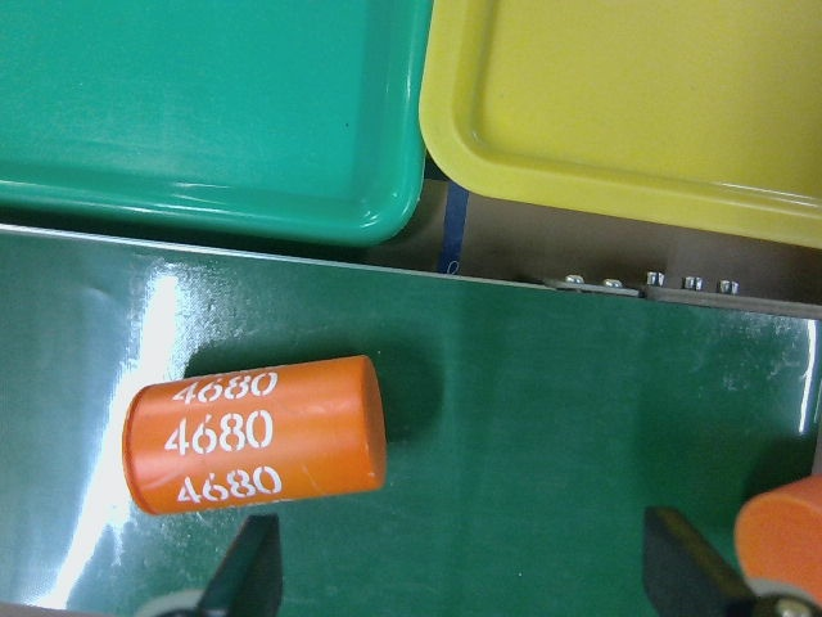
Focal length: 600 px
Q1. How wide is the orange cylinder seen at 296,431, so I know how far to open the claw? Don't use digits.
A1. two inches

